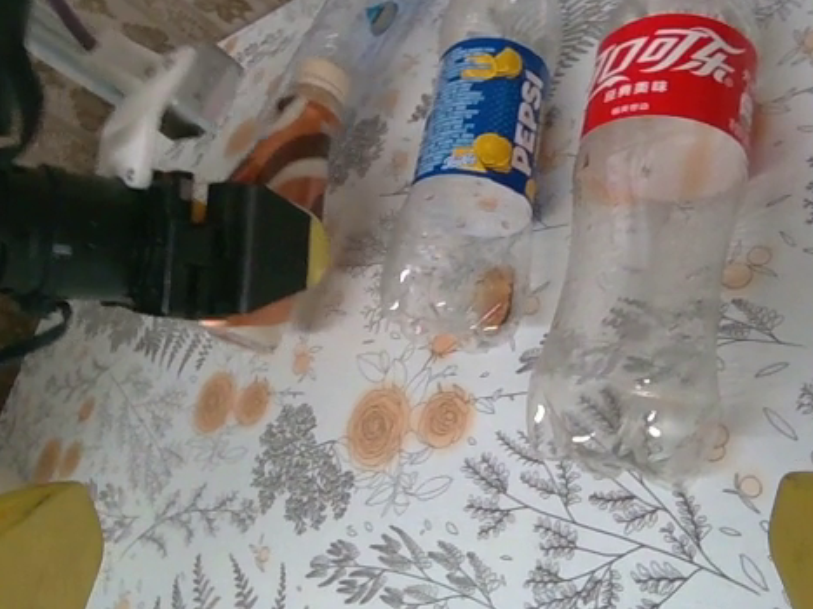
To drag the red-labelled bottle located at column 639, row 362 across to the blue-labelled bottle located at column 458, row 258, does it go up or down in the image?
up
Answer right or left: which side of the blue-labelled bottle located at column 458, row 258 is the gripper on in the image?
left
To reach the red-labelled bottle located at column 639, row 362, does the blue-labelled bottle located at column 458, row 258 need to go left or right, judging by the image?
right
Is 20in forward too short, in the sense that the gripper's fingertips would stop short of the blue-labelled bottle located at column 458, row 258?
no
